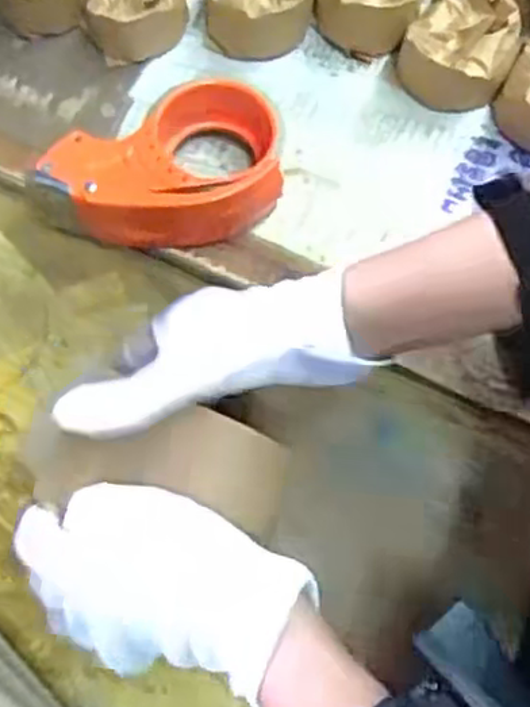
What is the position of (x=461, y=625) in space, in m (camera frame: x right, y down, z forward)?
(0.081, 0.110, 0.375)

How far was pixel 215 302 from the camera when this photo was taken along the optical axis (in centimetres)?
44.5

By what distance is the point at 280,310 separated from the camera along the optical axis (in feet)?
1.371

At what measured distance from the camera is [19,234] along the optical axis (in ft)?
1.837

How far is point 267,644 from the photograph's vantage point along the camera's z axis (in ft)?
1.244

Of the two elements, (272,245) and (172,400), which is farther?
(272,245)

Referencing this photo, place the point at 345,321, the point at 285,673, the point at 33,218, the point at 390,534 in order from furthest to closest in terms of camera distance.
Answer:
the point at 33,218
the point at 390,534
the point at 345,321
the point at 285,673

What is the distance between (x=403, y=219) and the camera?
560 mm

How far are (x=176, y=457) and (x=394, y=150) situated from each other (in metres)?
0.280

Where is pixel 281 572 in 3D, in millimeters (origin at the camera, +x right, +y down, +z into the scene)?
(7, 94, 387)

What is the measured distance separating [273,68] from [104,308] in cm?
21.8

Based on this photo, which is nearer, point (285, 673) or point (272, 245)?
point (285, 673)

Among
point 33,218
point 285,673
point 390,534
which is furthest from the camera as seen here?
point 33,218

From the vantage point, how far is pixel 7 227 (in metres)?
0.568

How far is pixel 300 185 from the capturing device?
57.0cm

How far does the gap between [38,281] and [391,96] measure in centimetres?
28.0

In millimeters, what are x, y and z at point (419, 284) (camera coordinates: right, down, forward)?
(71, -32, 393)

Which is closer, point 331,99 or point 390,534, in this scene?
point 390,534

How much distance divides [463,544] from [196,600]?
0.576 feet

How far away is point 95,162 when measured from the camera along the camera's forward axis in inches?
19.87

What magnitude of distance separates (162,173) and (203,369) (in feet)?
0.495

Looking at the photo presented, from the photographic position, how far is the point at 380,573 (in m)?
0.497

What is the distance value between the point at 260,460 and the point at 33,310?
7.91 inches
